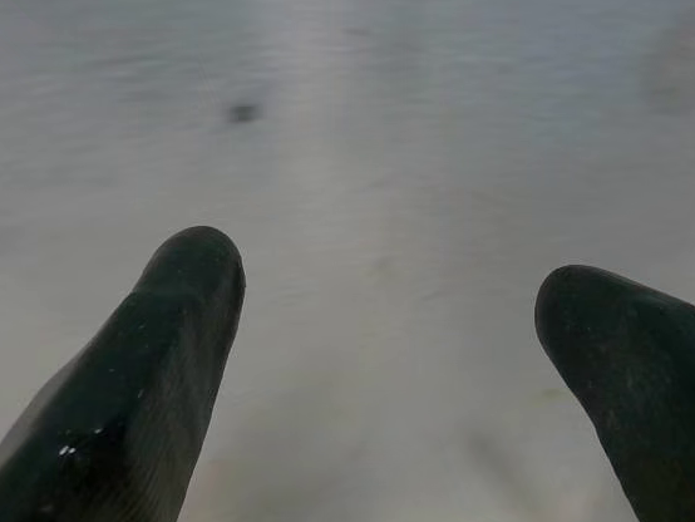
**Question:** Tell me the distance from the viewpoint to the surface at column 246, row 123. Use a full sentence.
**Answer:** The estimated depth of the surface at column 246, row 123 from the camera is 15.0 cm.

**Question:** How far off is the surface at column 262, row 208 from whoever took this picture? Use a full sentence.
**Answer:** The depth of the surface at column 262, row 208 is 16.8 cm.

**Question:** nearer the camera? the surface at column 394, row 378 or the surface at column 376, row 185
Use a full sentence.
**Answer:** When the surface at column 394, row 378 and the surface at column 376, row 185 are compared by distance to the camera, the closer is the surface at column 376, row 185.

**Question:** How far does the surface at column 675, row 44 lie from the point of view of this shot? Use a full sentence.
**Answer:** The camera's distance to the surface at column 675, row 44 comes out to 15.5 cm.

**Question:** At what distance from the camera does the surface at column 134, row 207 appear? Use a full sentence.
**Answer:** The camera is separated from the surface at column 134, row 207 by 15.8 cm.

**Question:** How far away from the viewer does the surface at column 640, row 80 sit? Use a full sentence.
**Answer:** From the lens, the surface at column 640, row 80 is about 16.1 cm away.

